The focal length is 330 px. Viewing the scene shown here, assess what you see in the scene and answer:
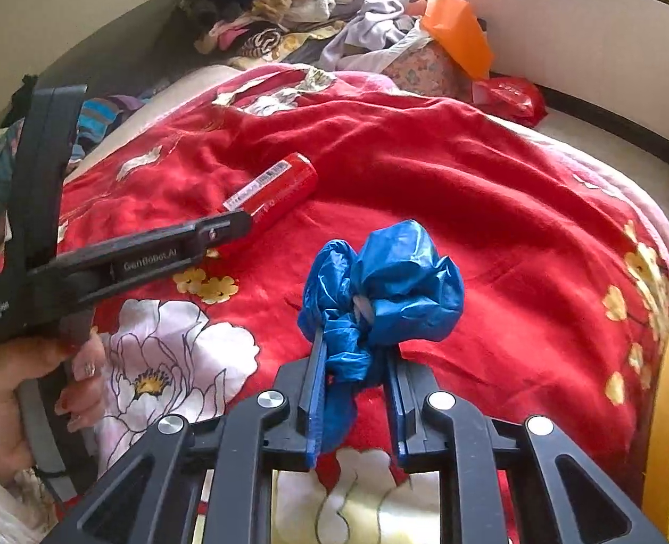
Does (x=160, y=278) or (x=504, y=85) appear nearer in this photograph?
(x=160, y=278)

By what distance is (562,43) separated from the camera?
0.839 meters

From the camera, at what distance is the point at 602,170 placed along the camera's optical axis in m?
0.195

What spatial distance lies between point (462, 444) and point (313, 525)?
0.082 meters

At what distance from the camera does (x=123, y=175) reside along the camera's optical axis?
1.399 ft

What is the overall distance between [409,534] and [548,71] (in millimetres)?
1606

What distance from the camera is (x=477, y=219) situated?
0.588 feet

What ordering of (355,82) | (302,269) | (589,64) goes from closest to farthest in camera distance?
(302,269)
(355,82)
(589,64)

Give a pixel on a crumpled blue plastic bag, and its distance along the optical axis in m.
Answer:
(385,280), 0.109 m

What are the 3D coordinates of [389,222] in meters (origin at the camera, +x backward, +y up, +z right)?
(-0.210, 0.032, 0.036)

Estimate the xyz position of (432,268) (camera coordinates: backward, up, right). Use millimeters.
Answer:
(-104, 1, 32)

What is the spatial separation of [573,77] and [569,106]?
0.477 ft

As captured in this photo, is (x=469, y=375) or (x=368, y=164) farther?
(x=368, y=164)

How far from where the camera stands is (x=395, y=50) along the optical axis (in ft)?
3.478

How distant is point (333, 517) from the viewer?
0.103 metres

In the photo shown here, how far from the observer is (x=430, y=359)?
14.2cm

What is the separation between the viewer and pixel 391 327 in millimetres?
99

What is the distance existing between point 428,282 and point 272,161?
211 mm
